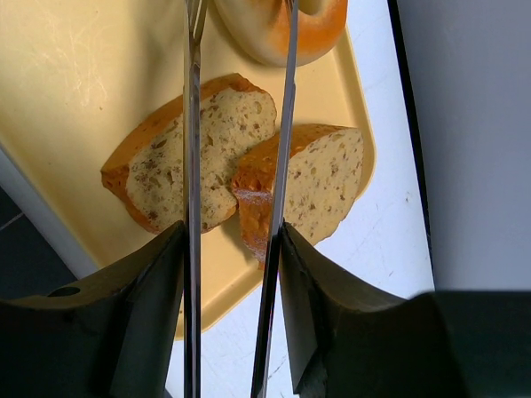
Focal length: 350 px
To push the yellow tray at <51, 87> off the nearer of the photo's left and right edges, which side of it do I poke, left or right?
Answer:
right
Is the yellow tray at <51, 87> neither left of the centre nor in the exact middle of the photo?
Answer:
no
